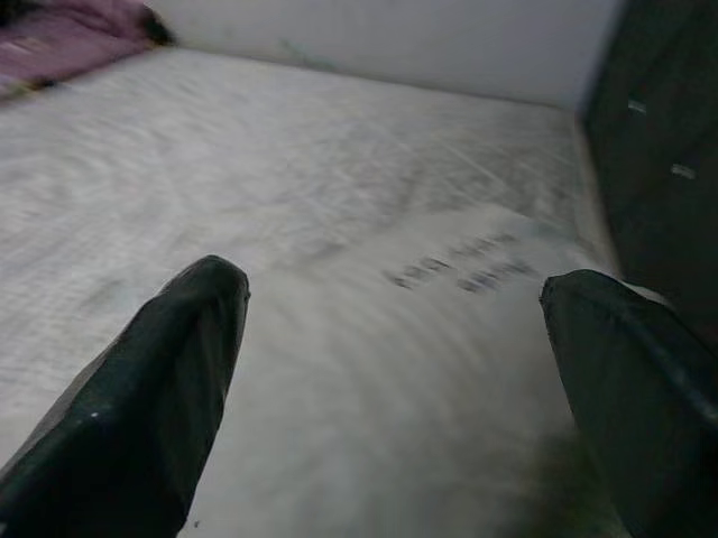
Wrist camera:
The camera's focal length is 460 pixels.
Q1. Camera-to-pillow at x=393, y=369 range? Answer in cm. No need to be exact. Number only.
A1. 32

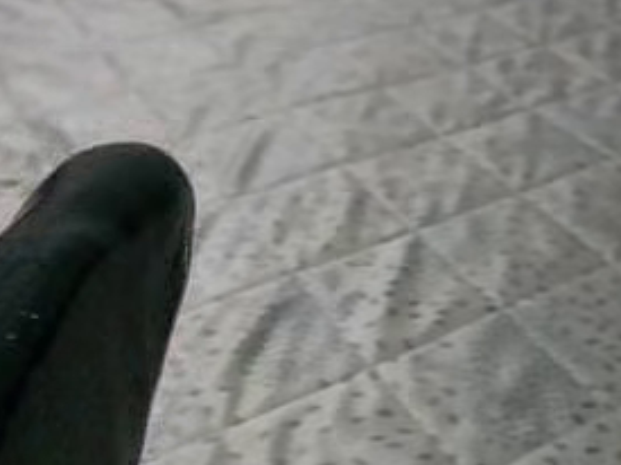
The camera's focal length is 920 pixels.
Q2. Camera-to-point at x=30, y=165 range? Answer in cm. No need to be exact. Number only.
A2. 73

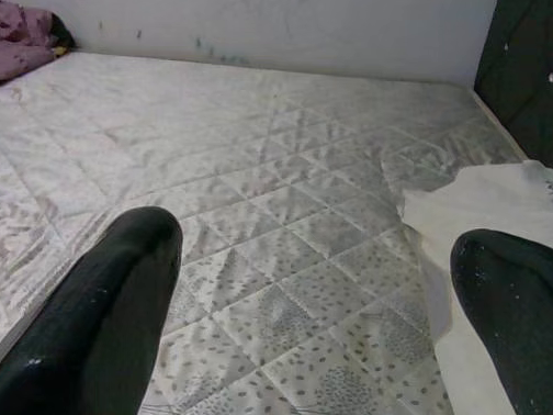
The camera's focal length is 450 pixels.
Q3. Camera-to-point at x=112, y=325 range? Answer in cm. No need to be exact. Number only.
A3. 7

